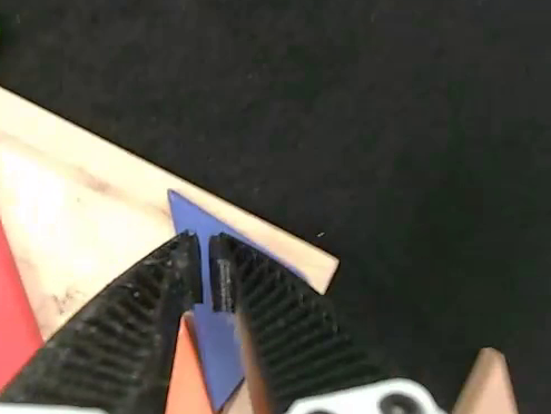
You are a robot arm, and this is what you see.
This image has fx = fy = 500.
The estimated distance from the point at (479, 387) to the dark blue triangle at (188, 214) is 0.117 meters.
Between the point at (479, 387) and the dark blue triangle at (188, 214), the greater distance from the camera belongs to the point at (479, 387).
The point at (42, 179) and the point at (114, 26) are 0.049 meters apart.
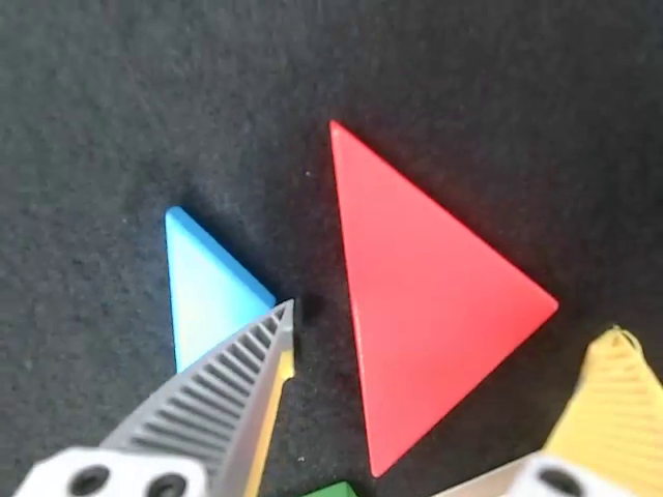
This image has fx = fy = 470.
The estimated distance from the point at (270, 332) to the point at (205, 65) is 0.061 meters.
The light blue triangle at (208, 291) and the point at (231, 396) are 0.031 meters apart.
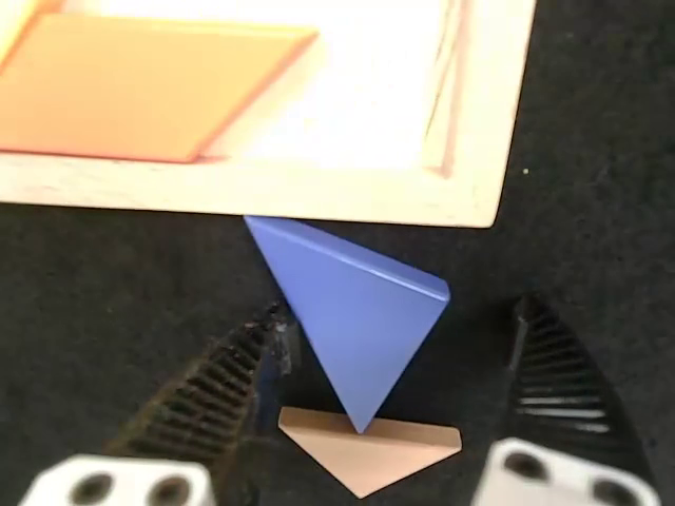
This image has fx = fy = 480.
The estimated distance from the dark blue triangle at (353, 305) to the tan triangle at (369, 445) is 0.044 meters.
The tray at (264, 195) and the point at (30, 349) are 0.079 meters apart.
